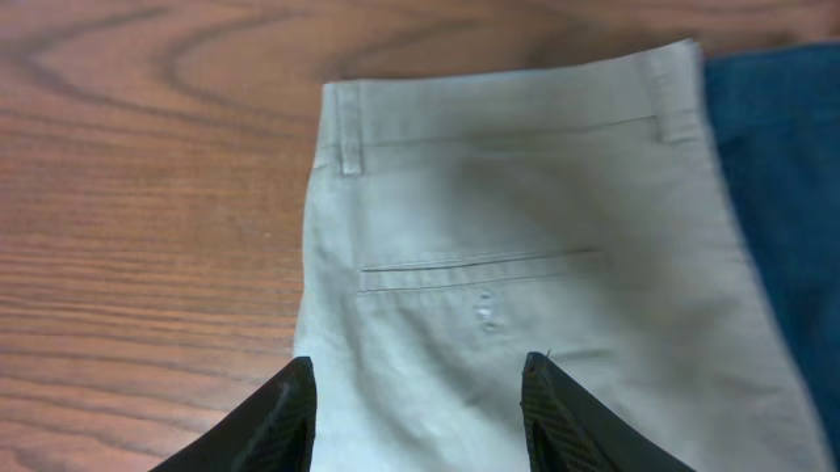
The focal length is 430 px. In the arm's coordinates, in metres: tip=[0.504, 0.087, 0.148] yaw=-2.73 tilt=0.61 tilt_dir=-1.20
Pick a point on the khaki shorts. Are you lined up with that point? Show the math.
Khaki shorts: pixel (520, 230)
Going straight down, the gripper lands at: (410, 345)
Error right in the picture ≈ 0.063 m
Error up in the picture ≈ 0.065 m
Picture right, in the arm's axes = (cos(yaw), sin(yaw)) = (cos(-2.73), sin(-2.73)) = (-0.916, -0.400)
Picture up, in the arm's axes = (-sin(yaw), cos(yaw)) = (0.400, -0.916)
Move = error right × picture right + error up × picture up = 0.063 × (-0.916, -0.400) + 0.065 × (0.400, -0.916) = (-0.032, -0.085) m
New position = tip + move = (0.504, 0.087) + (-0.032, -0.085) = (0.472, 0.002) m
Length of the move = √((-0.032)² + (-0.085)²) = 0.091 m
Lined up (within 0.02 m)? 0.091 ≥ 0.02, so no
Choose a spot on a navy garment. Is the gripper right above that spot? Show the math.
Navy garment: pixel (771, 89)
Going straight down, the gripper lands at: (410, 345)
Error right in the picture ≈ 0.215 m
Error up in the picture ≈ 0.150 m
Picture right, in the arm's axes = (cos(yaw), sin(yaw)) = (cos(-2.73), sin(-2.73)) = (-0.916, -0.400)
Picture up, in the arm's axes = (-sin(yaw), cos(yaw)) = (0.400, -0.916)
Move = error right × picture right + error up × picture up = 0.215 × (-0.916, -0.400) + 0.150 × (0.400, -0.916) = (-0.137, -0.223) m
New position = tip + move = (0.504, 0.087) + (-0.137, -0.223) = (0.367, -0.136) m
Length of the move = √((-0.137)² + (-0.223)²) = 0.262 m
Lined up (within 0.02 m)? 0.262 ≥ 0.02, so no
